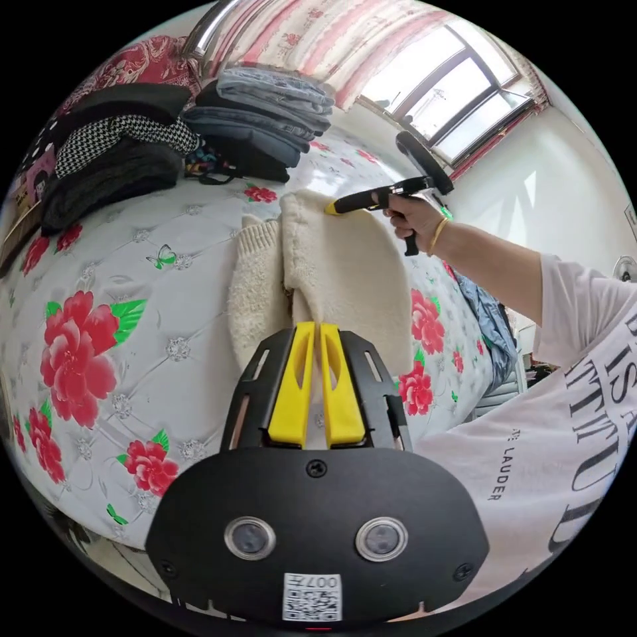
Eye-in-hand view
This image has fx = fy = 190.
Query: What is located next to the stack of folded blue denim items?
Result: A pile of dark folded clothing, including a black and white patterned item, is next to the denim stack.
Query: I'd like the distance from the camera to the spot at (415,398). Answer in m.
Result: 0.374 m
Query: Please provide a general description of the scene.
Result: The photo shows a room in which a cream knitted garment lies in front of a black and yellow gripper, with stacks of folded clothing farther back. A person in a light printed T-shirt reaches in from the right holding another black and yellow gripping tool. A window and pink and white curtains are visible in the background.
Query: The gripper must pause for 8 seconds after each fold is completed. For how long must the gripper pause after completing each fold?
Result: 8 seconds
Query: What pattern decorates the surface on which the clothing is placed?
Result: The surface is white and decorated with red flowers, green leaves and a tufted-looking design.
